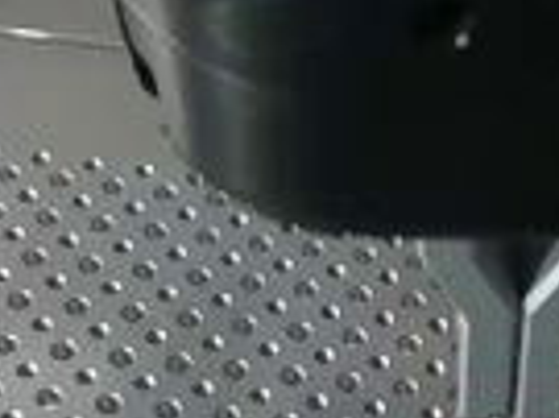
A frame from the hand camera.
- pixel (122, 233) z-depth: 0.484 m
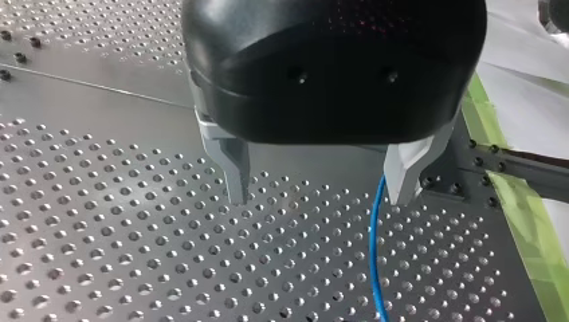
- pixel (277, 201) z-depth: 0.363 m
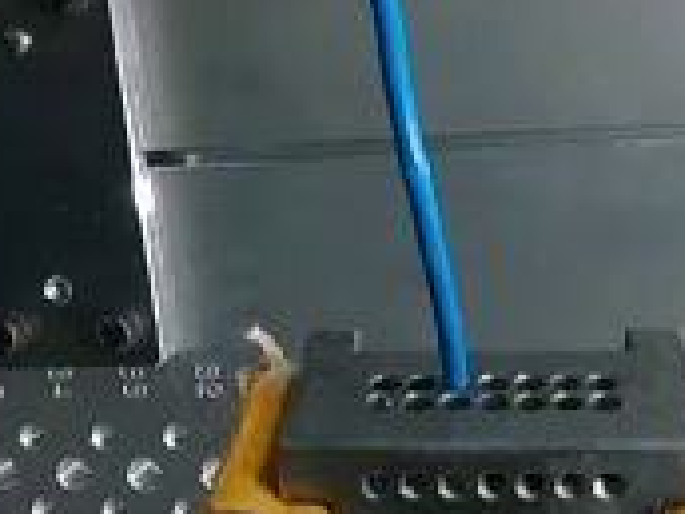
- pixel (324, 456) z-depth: 0.122 m
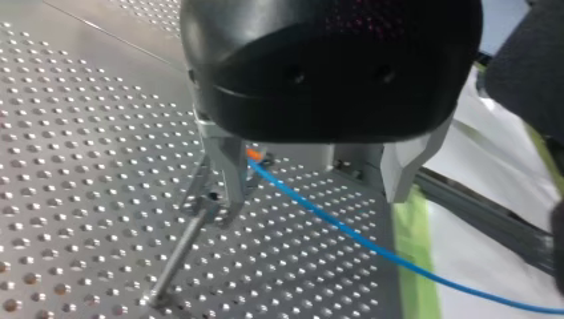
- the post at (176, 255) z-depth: 0.258 m
